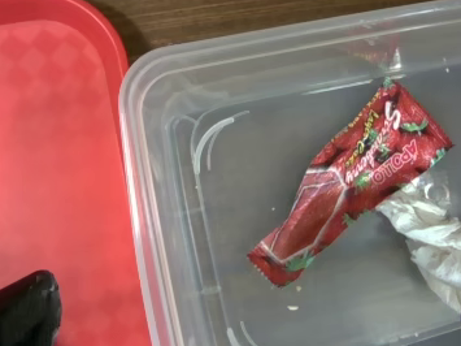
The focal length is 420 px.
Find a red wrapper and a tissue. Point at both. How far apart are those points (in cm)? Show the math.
Red wrapper: at (349, 186), depth ≈ 24.3 cm
Tissue: at (440, 245), depth ≈ 23.8 cm
Offset across the image ≈ 6.0 cm
Depth offset = 24.3 − 23.8 = 0.5 cm
Total distance = √(offset across the image² + depth offset²) = √(6.0² + 0.5²) = 6.0 cm
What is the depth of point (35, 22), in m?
0.24
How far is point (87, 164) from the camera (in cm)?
23.6
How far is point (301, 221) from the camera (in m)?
0.24
